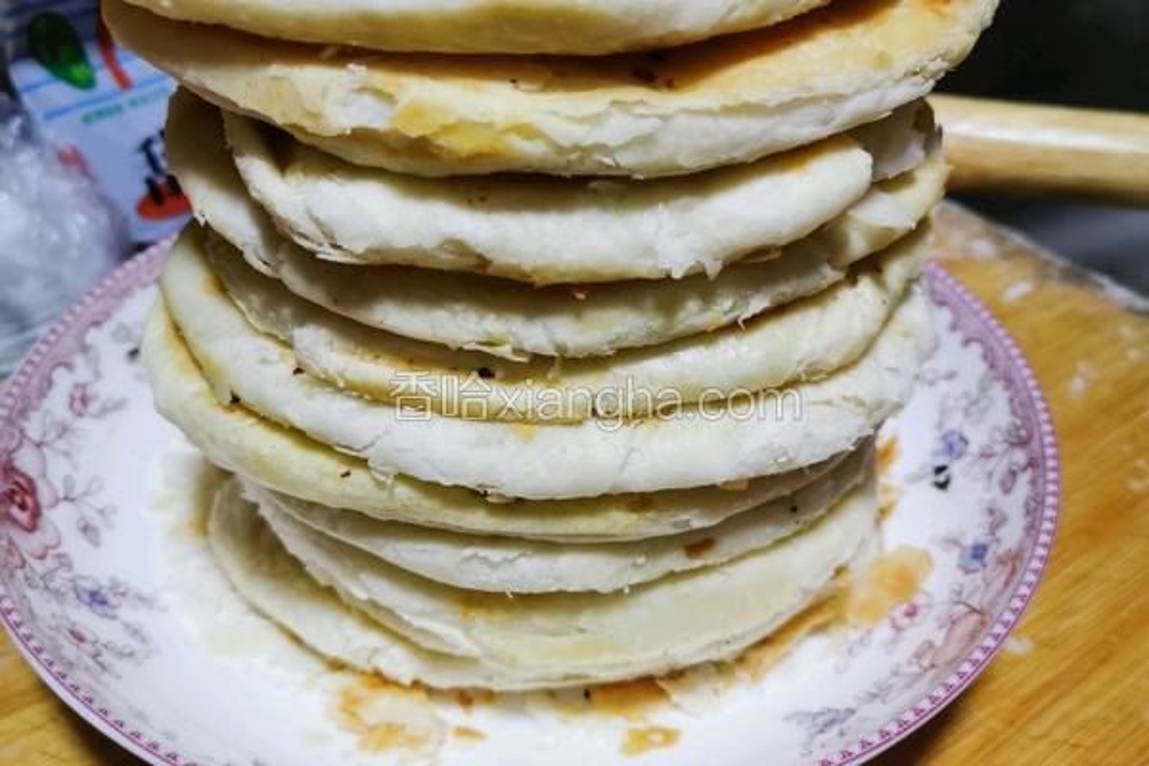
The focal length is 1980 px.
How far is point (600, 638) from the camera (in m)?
0.379
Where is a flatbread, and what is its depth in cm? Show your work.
Pixel: (552, 449)
Edges: (213, 385), (891, 414)
Span in the image = √((891 - 213)² + (414 - 385)²) = 679 px
Physical span ≈ 12.1 cm
Distance = focal length × physical span / span in the image = 1980 × 12.1 / 679 = 35.3 cm
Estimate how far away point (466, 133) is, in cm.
31.4
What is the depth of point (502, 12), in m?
0.309
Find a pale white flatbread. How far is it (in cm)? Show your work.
Pixel: (546, 305)
Edges: (196, 213), (908, 230)
Span in the image = √((908 - 196)² + (230 - 213)²) = 712 px
Physical span ≈ 12.3 cm
Distance = focal length × physical span / span in the image = 1980 × 12.3 / 712 = 34.2 cm
